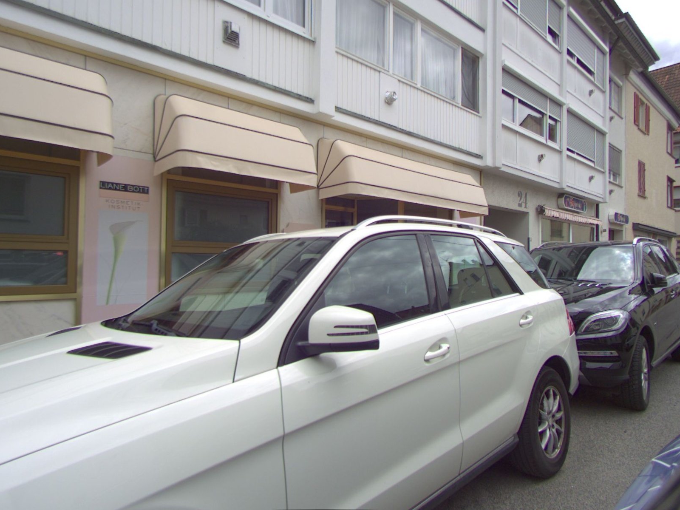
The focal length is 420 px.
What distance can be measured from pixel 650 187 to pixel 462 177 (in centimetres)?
1752

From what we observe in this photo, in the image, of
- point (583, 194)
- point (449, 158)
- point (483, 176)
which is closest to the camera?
point (449, 158)

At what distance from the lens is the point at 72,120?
3.61 meters

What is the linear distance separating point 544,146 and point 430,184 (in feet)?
19.9

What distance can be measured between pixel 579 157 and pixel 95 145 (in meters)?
13.5

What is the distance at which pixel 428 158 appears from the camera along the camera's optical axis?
27.7 ft

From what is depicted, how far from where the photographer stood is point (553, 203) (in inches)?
504

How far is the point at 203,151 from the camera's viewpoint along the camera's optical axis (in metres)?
4.41

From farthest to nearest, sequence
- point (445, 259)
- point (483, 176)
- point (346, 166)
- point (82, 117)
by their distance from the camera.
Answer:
point (483, 176)
point (346, 166)
point (82, 117)
point (445, 259)

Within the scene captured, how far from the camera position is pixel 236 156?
4.60 m

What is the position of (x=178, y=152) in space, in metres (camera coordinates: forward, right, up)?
(4.31, -1.67, 1.02)

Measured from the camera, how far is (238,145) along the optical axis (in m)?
4.76

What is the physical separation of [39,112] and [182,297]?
2139 millimetres

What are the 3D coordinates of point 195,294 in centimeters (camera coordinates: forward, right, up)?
(273, -95, -25)

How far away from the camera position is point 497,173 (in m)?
10.5

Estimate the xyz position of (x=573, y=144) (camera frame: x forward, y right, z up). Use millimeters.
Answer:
(12748, 6928, 3151)

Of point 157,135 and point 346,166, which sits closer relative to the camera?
point 157,135

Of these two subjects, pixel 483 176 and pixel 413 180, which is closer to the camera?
pixel 413 180

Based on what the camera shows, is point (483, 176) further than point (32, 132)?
Yes

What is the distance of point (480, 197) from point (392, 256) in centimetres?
664

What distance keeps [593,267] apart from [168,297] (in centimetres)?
672

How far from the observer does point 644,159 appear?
64.9 ft

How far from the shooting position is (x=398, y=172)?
21.9 feet
